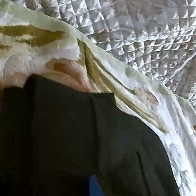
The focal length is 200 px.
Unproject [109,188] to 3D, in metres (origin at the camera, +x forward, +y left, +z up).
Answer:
(0.101, -0.008, -0.049)

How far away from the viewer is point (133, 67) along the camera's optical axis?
1.896ft

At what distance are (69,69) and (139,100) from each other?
0.654ft

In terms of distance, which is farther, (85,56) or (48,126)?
(85,56)

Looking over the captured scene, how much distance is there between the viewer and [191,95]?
29.23 inches

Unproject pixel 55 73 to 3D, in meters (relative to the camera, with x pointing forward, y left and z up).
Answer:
(0.231, 0.049, 0.029)

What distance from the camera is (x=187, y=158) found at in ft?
1.346

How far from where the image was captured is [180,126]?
48.7 centimetres

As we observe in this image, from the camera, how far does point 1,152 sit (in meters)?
0.118

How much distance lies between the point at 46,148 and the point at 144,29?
45.9cm

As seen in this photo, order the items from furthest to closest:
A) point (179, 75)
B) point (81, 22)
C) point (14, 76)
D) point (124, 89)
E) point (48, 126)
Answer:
point (179, 75) → point (81, 22) → point (124, 89) → point (14, 76) → point (48, 126)

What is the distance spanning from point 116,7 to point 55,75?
0.323 meters

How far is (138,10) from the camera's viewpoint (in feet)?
1.542

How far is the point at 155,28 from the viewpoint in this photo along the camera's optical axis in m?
0.496

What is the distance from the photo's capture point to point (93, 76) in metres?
0.315

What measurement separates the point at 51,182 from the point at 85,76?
0.606ft

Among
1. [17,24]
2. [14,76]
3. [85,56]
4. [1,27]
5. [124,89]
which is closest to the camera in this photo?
[14,76]

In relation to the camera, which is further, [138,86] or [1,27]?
[138,86]

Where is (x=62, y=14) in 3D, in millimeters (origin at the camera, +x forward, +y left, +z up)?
(415, 70, 191)

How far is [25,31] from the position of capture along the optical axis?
0.276m

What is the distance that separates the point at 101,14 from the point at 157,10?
15.4 cm

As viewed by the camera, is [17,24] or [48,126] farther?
[17,24]

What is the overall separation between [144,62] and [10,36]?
44.9 cm
